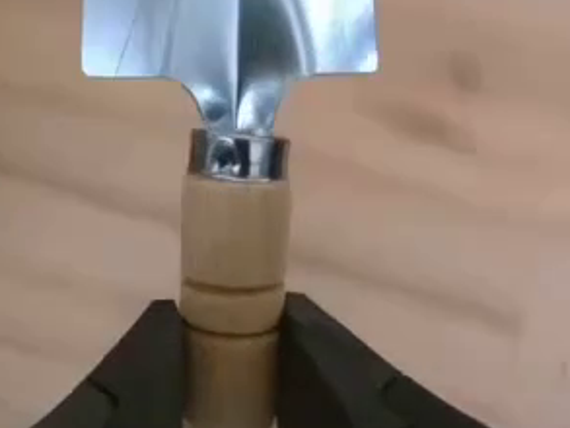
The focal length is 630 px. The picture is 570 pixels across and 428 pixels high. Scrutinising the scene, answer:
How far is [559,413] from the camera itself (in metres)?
0.20

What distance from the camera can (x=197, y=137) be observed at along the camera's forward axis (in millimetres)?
93

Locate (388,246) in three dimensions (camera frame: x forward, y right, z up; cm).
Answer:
(20.0, 3.0, -1.0)

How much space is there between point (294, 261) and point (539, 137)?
0.264 ft

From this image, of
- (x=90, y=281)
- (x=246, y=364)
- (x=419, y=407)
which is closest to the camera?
(x=419, y=407)

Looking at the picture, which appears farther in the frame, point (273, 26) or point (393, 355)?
point (393, 355)

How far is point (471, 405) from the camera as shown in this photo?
0.642 feet

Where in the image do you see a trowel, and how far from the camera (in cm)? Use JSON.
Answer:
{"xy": [232, 49], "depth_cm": 9.3}

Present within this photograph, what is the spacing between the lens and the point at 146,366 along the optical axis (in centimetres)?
7.5

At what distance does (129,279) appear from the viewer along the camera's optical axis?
0.20m

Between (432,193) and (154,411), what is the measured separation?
151 mm

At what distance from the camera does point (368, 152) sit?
0.20 meters

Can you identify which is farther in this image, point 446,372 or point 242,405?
point 446,372

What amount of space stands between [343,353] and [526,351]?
0.13 meters

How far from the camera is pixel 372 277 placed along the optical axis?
0.652ft

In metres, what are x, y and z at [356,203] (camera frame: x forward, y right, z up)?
(0.201, 0.021, 0.003)

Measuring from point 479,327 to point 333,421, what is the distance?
0.446ft

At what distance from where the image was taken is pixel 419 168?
20.2cm
